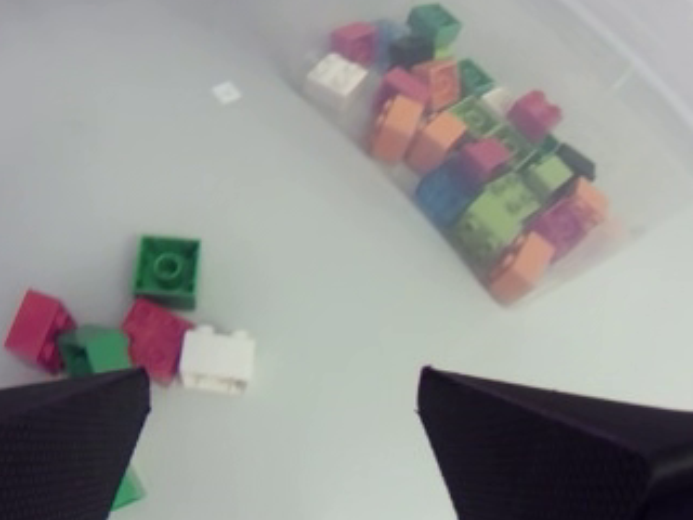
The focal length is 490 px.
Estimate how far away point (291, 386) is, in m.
0.243
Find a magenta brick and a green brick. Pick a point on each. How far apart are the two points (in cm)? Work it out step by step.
Magenta brick: at (533, 113), depth ≈ 18.6 cm
Green brick: at (167, 258), depth ≈ 24.5 cm
Gap in the image plane ≈ 17.7 cm
Depth gap = 24.5 - 18.6 = 5.9 cm
Straight-line distance = sqrt(gap in the image plane^2 + depth gap^2) = sqrt(17.7^2 + 5.9^2) = 18.7 cm
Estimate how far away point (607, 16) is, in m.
0.253
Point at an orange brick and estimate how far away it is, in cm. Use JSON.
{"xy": [399, 122], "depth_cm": 27.0}
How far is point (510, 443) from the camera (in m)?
0.061
